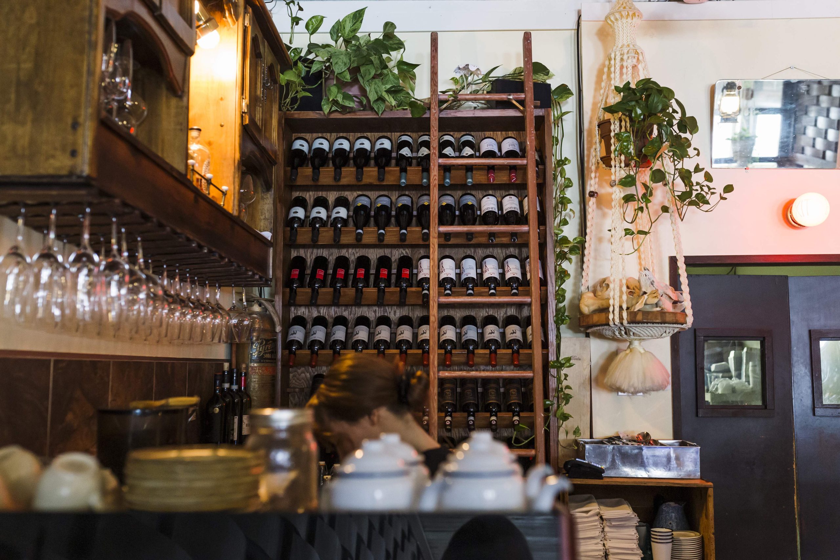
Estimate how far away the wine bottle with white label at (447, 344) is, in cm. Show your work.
Edge pixels: (447, 314), (447, 367)
Actual size ≈ 25.4 cm
Size in pixels = 367 - 314 = 53 px
Focal length ≈ 730 px
Depth = focal length × actual size / size in pixels = 730 × 25.4 / 53 = 349.8 cm
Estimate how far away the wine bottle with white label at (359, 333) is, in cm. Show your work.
Edge pixels: (363, 315), (359, 352)
Actual size ≈ 18.0 cm
Size in pixels = √((363 - 359)² + (352 - 315)²) = 37 px
Depth = focal length × actual size / size in pixels = 730 × 18.0 / 37 = 355.1 cm
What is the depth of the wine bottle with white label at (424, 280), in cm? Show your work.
Edge pixels: (424, 255), (423, 304)
Actual size ≈ 24.5 cm
Size in pixels = √((424 - 423)² + (304 - 255)²) = 49 px
Depth = focal length × actual size / size in pixels = 730 × 24.5 / 49 = 365.0 cm
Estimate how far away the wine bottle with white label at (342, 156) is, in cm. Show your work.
Edge pixels: (343, 136), (336, 181)
Actual size ≈ 23.6 cm
Size in pixels = √((343 - 336)² + (181 - 136)²) = 46 px
Depth = focal length × actual size / size in pixels = 730 × 23.6 / 46 = 374.5 cm
